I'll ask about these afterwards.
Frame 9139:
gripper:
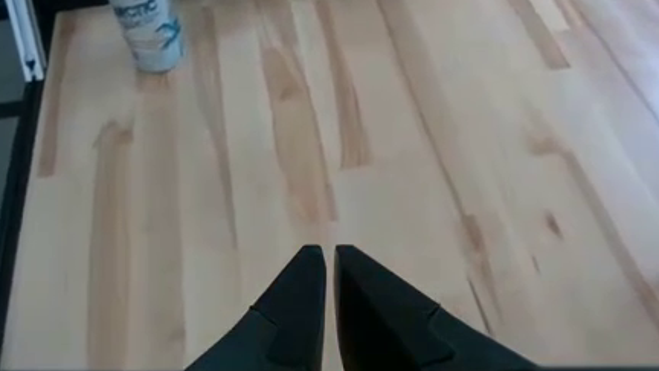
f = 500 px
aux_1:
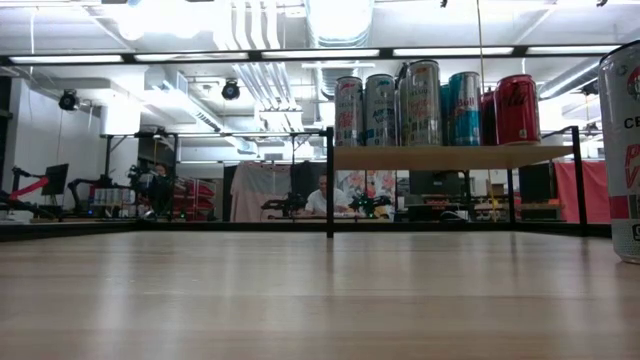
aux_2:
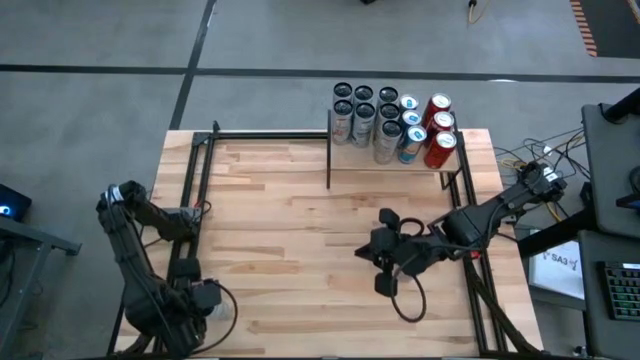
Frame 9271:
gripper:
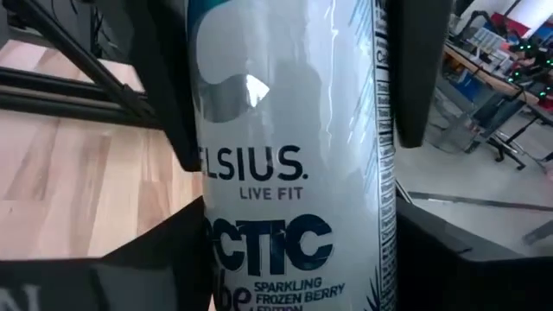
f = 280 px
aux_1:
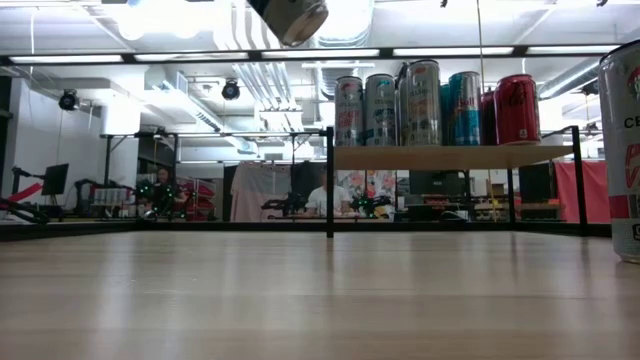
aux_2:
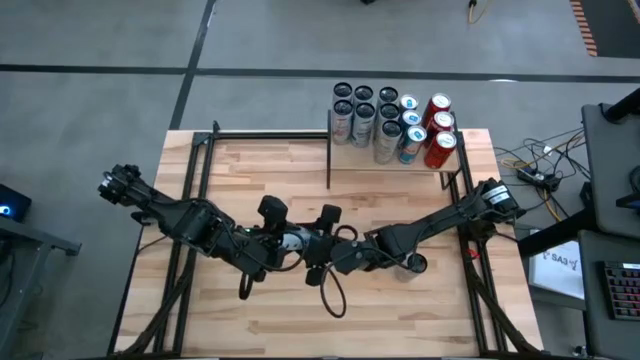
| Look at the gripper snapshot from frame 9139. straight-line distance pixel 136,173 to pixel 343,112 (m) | 0.204 |
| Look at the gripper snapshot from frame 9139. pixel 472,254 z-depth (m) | 0.407 |
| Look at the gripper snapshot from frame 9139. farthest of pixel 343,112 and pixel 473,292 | pixel 343,112 |
